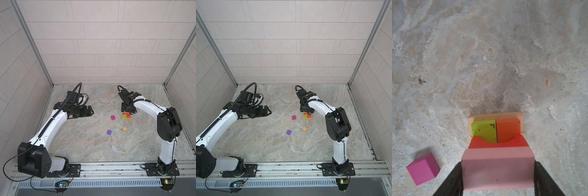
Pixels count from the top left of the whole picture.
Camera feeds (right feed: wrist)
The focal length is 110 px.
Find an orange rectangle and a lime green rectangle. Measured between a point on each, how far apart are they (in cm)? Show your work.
Orange rectangle: at (508, 128), depth ≈ 13.4 cm
Lime green rectangle: at (484, 130), depth ≈ 13.4 cm
Gap in the image plane ≈ 2.9 cm
Depth gap = 13.4 - 13.4 = 0.0 cm
Total distance = √(gap in the image plane² + depth gap²) = √(2.9² + 0.0²) = 2.9 cm
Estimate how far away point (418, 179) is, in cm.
15.4
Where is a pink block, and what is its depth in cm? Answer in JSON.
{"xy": [497, 176], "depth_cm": 8.9}
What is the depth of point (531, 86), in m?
0.159
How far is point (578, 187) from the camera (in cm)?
18.4
